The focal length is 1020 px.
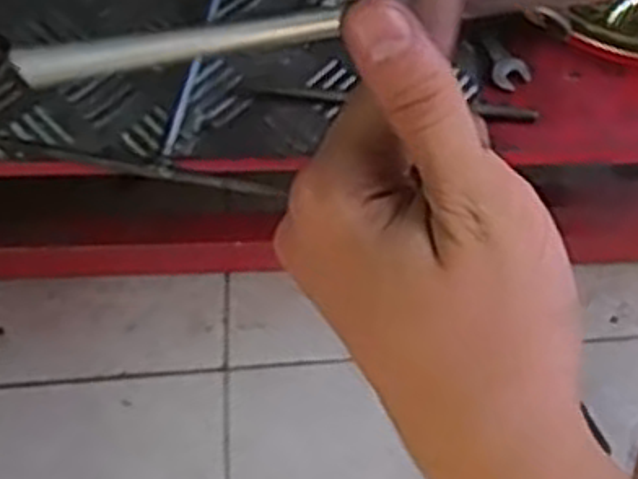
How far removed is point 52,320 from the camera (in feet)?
3.034

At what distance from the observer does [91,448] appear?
88.2 centimetres

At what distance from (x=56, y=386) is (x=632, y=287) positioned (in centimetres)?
50.6

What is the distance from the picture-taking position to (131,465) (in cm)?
87.5

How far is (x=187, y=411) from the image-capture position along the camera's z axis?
2.904ft

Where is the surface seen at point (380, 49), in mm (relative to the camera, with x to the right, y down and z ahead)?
(15, -43, 233)

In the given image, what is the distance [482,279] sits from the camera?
9.26 inches

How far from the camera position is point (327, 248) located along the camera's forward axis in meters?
0.255

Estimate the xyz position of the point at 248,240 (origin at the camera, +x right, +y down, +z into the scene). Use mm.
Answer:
(-56, 1, 878)

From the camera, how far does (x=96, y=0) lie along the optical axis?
0.653m

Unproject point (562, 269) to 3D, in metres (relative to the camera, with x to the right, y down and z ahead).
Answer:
(0.059, 0.007, 0.239)

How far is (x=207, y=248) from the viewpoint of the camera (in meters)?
0.887

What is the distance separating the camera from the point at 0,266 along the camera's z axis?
91.7 centimetres
